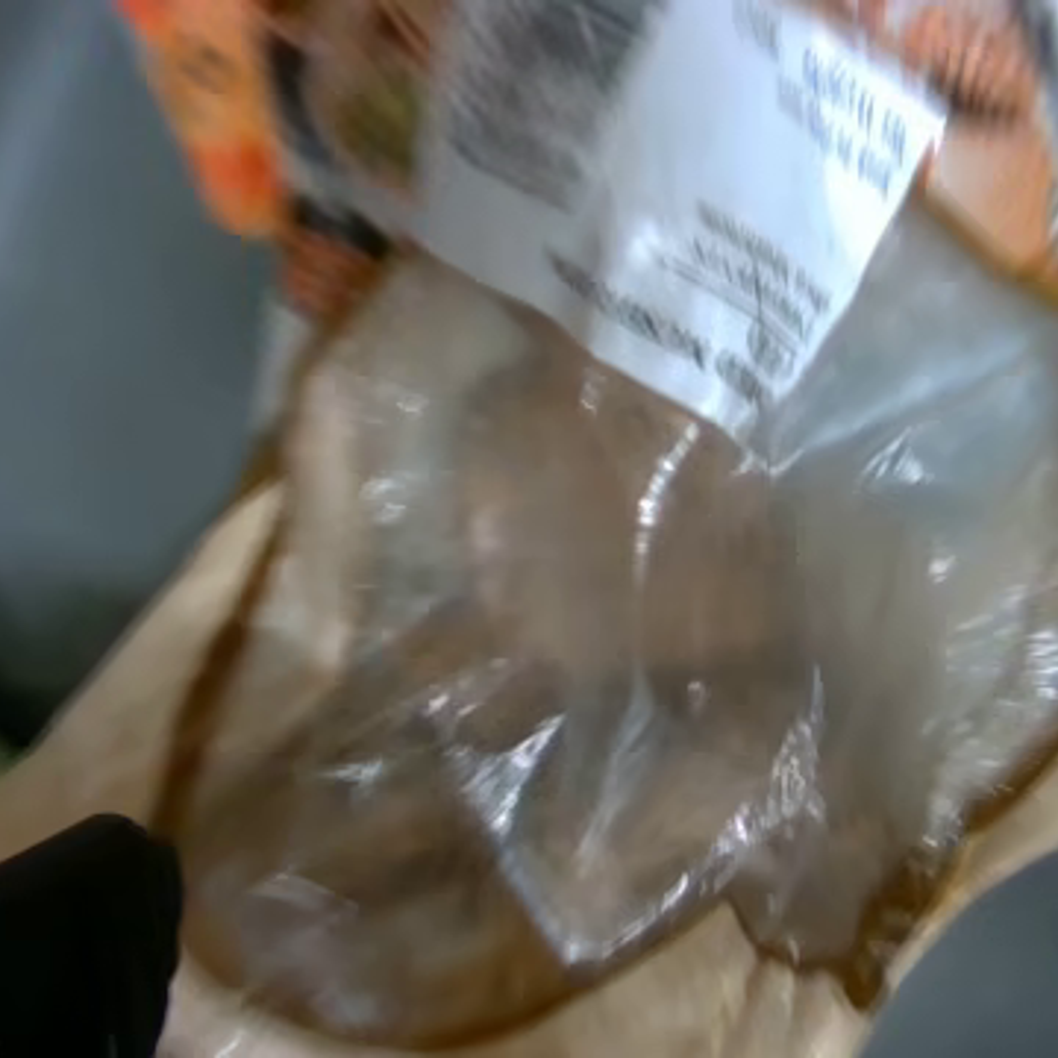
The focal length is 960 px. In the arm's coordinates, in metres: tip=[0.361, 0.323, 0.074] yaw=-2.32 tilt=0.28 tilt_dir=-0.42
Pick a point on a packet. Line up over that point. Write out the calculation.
Packet: pixel (648, 677)
Going straight down, the gripper lands at: (644, 710)
Error right in the image ~ -0.001 m
Error up in the image ~ 0.005 m
Image right, in the arm's axes = (cos(yaw), sin(yaw)) = (cos(-2.32), sin(-2.32)) = (-0.681, -0.732)
Image up, in the arm's axes = (-sin(yaw), cos(yaw)) = (0.732, -0.681)
Move = error right * image right + error up * image up = -0.001 * (-0.681, -0.732) + 0.005 * (0.732, -0.681) = (0.004, -0.003) m
Goal = tip + move = (0.361, 0.323) + (0.004, -0.003) = (0.365, 0.320) m
Length of the move = sqrt(0.004**2 + (-0.003)**2) = 0.005 m
Lined up to begin with (within 0.02 m)? 0.005 < 0.02, so yes
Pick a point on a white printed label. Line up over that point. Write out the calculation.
White printed label: pixel (677, 177)
Going straight down, the gripper lands at: (644, 710)
Error right in the image ~ 0.003 m
Error up in the image ~ 0.072 m
Image right, in the arm's axes = (cos(yaw), sin(yaw)) = (cos(-2.32), sin(-2.32)) = (-0.681, -0.732)
Image up, in the arm's axes = (-sin(yaw), cos(yaw)) = (0.732, -0.681)
Move = error right * image right + error up * image up = 0.003 * (-0.681, -0.732) + 0.072 * (0.732, -0.681) = (0.051, -0.051) m
Goal = tip + move = (0.361, 0.323) + (0.051, -0.051) = (0.412, 0.272) m
Length of the move = sqrt(0.051**2 + (-0.051)**2) = 0.072 m
Lined up to begin with (within 0.02 m)? 0.072 >= 0.02, so no
